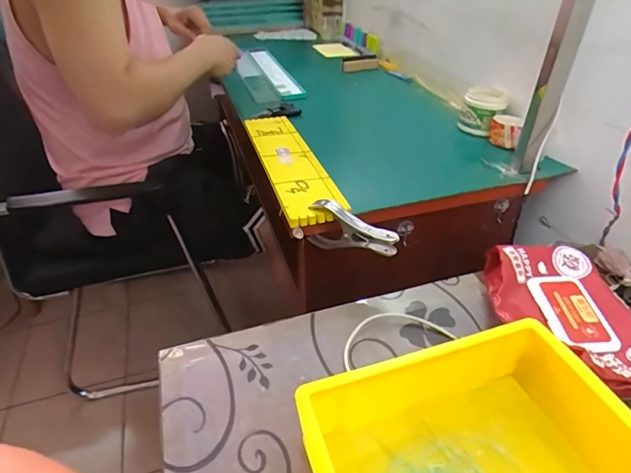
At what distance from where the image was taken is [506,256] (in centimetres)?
48.3

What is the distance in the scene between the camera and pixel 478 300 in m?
0.518

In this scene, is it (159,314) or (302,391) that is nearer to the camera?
(302,391)

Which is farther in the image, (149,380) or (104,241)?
(149,380)

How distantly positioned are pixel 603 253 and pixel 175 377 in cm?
55.0

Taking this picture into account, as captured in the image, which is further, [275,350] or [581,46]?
[581,46]

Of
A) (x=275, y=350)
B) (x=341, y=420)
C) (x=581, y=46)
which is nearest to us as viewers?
(x=341, y=420)

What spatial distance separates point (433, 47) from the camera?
0.883 m

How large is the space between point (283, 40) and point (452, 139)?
2.216 ft

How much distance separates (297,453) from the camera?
14.72 inches

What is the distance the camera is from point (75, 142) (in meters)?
0.931

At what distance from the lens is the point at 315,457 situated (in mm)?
328

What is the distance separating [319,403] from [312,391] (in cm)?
1.3

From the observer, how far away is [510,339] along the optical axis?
39.8cm

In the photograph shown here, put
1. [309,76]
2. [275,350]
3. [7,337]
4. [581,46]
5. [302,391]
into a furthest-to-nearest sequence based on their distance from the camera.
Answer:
[7,337]
[309,76]
[581,46]
[275,350]
[302,391]

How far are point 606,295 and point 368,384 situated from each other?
11.46 inches

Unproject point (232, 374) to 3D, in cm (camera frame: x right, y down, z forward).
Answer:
(-8.6, 14.4, 44.1)

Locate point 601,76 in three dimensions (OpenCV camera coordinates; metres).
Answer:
(0.364, -0.204, 0.541)

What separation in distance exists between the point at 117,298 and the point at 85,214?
0.714m

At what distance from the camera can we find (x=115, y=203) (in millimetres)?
884

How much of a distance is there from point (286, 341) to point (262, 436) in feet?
0.354

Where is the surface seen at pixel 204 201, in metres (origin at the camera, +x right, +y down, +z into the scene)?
(-0.248, -0.077, 0.944)

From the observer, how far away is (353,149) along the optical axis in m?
0.840
